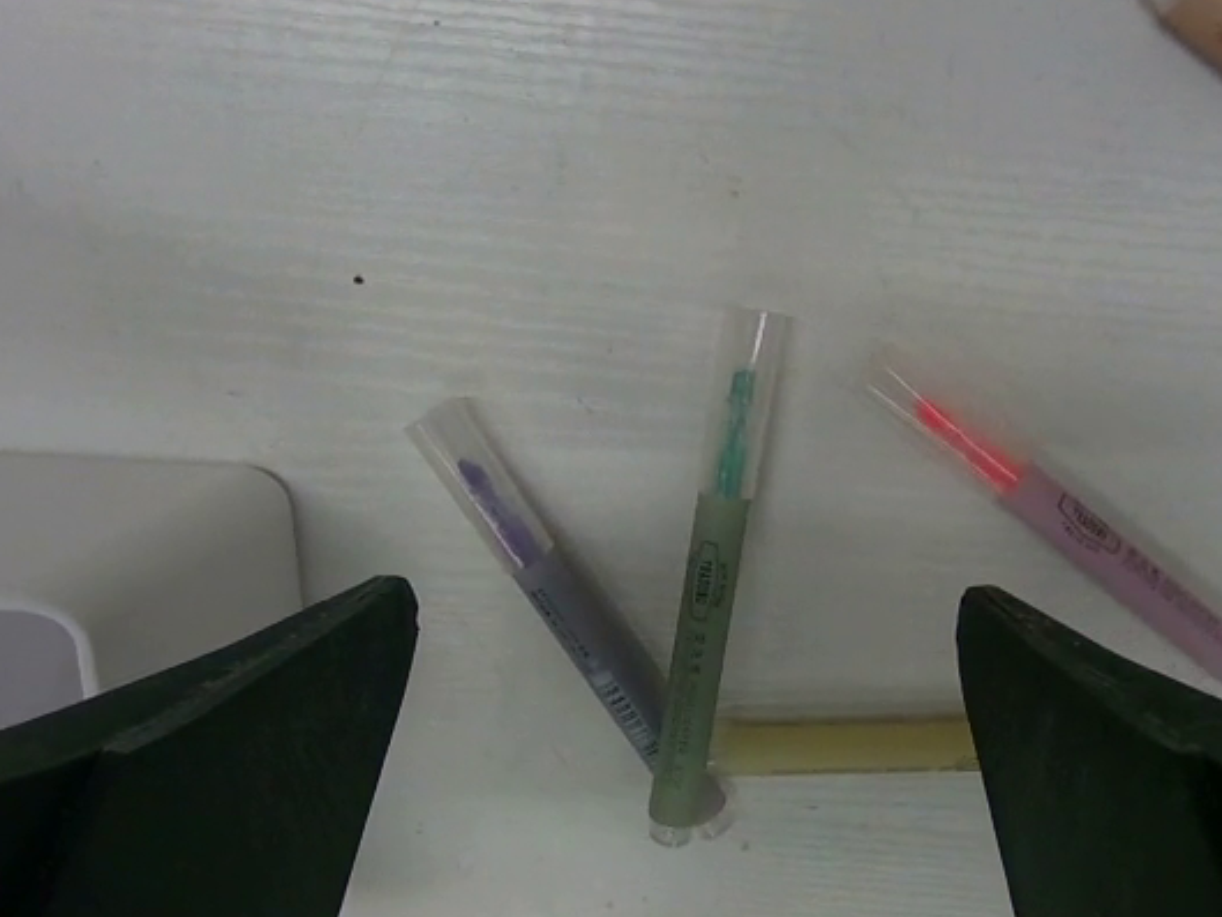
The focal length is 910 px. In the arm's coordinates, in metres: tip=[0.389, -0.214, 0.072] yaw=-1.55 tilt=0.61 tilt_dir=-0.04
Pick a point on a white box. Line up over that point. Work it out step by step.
White box: pixel (146, 543)
Spot straight below the gripper: (680, 513)
Error right in the image ≈ -0.091 m
Error up in the image ≈ 0.008 m (measured in the arm's xy plane; from this camera angle, the point appears below the landing spot)
Image right, in the arm's axes = (cos(yaw), sin(yaw)) = (cos(-1.55), sin(-1.55)) = (0.021, -1.000)
Image up, in the arm's axes = (-sin(yaw), cos(yaw)) = (1.000, 0.021)
Move = error right * image right + error up * image up = -0.091 * (0.021, -1.000) + 0.008 * (1.000, 0.021) = (0.006, 0.091) m
Target = tip + move = (0.389, -0.214) + (0.006, 0.091) = (0.395, -0.123) m
Length of the move = sqrt(0.006^2 + 0.091^2) = 0.091 m
Lined up already (within 0.02 m)? 0.091 >= 0.02, so no
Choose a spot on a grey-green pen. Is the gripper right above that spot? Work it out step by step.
Grey-green pen: pixel (708, 610)
Spot straight below the gripper: (680, 513)
Error right in the image ≈ 0.006 m
Error up in the image ≈ -0.019 m
Image right, in the arm's axes = (cos(yaw), sin(yaw)) = (cos(-1.55), sin(-1.55)) = (0.021, -1.000)
Image up, in the arm's axes = (-sin(yaw), cos(yaw)) = (1.000, 0.021)
Move = error right * image right + error up * image up = 0.006 * (0.021, -1.000) + (-0.019) * (1.000, 0.021) = (-0.019, -0.006) m
Target = tip + move = (0.389, -0.214) + (-0.019, -0.006) = (0.370, -0.220) m
Length of the move = sqrt((-0.019)^2 + (-0.006)^2) = 0.01992 m
Lined up (within 0.02 m)? 0.01992 < 0.02, so yes
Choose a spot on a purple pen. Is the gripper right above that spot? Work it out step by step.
Purple pen: pixel (534, 576)
Spot straight below the gripper: (680, 513)
Error right in the image ≈ -0.032 m
Error up in the image ≈ -0.013 m
Image right, in the arm's axes = (cos(yaw), sin(yaw)) = (cos(-1.55), sin(-1.55)) = (0.021, -1.000)
Image up, in the arm's axes = (-sin(yaw), cos(yaw)) = (1.000, 0.021)
Move = error right * image right + error up * image up = -0.032 * (0.021, -1.000) + (-0.013) * (1.000, 0.021) = (-0.014, 0.032) m
Target = tip + move = (0.389, -0.214) + (-0.014, 0.032) = (0.375, -0.182) m
Length of the move = sqrt((-0.014)^2 + 0.032^2) = 0.035 m
Lined up (within 0.02 m)? 0.035 >= 0.02, so no
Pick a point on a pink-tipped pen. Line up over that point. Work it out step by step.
Pink-tipped pen: pixel (1070, 534)
Spot straight below the gripper: (680, 513)
Error right in the image ≈ 0.083 m
Error up in the image ≈ -0.003 m
Image right, in the arm's axes = (cos(yaw), sin(yaw)) = (cos(-1.55), sin(-1.55)) = (0.021, -1.000)
Image up, in the arm's axes = (-sin(yaw), cos(yaw)) = (1.000, 0.021)
Move = error right * image right + error up * image up = 0.083 * (0.021, -1.000) + (-0.003) * (1.000, 0.021) = (-0.001, -0.083) m
Target = tip + move = (0.389, -0.214) + (-0.001, -0.083) = (0.388, -0.297) m
Length of the move = sqrt((-0.001)^2 + (-0.083)^2) = 0.083 m
Lined up already (within 0.02 m)? 0.083 >= 0.02, so no
